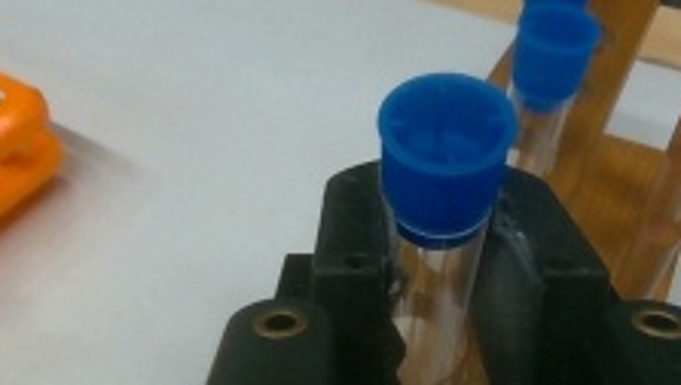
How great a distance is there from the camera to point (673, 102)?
1.004 ft

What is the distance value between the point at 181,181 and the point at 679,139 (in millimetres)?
195

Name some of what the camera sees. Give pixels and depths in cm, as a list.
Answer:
- wooden rack [618,172]: 25.3 cm

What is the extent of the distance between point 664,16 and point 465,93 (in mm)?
387

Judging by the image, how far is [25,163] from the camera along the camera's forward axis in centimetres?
26.9

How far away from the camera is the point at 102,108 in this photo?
332 millimetres

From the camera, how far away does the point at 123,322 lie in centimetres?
23.9

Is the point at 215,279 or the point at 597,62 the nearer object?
the point at 597,62

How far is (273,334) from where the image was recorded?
2.60 inches

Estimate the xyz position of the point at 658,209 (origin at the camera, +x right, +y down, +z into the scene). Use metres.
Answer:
(0.086, 0.005, 0.176)

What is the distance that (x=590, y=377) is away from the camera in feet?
0.238

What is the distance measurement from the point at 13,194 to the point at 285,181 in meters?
0.107

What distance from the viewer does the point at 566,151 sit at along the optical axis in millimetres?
162

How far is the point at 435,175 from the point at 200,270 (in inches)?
7.93

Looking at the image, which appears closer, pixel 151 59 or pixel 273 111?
pixel 273 111

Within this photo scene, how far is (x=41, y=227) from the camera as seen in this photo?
27.6 centimetres

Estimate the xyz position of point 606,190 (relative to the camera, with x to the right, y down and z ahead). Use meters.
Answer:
(0.101, -0.001, 0.248)

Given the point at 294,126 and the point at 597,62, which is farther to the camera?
the point at 294,126
